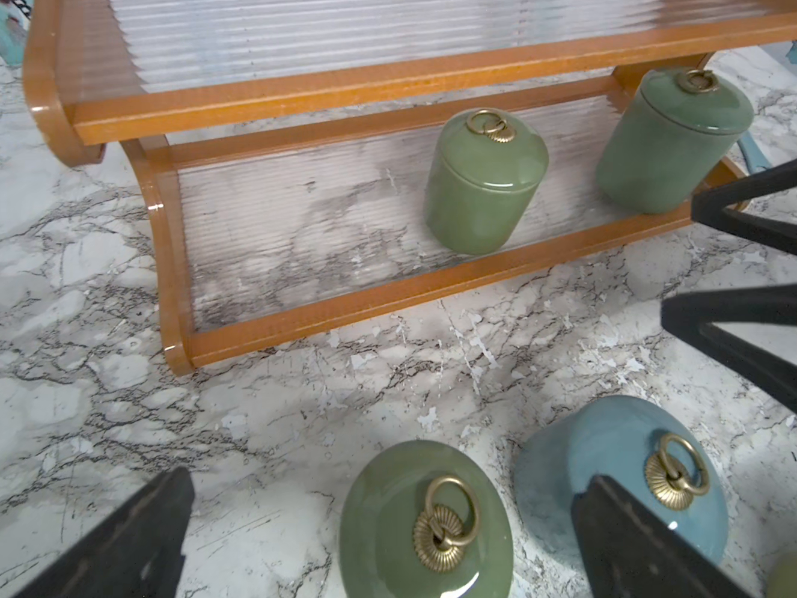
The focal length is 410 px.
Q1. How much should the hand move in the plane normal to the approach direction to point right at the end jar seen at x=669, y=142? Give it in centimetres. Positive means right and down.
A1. 21.6, -2.6

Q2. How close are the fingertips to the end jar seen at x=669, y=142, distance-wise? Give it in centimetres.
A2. 32.5

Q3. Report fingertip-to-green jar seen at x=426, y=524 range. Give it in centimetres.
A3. 8.4

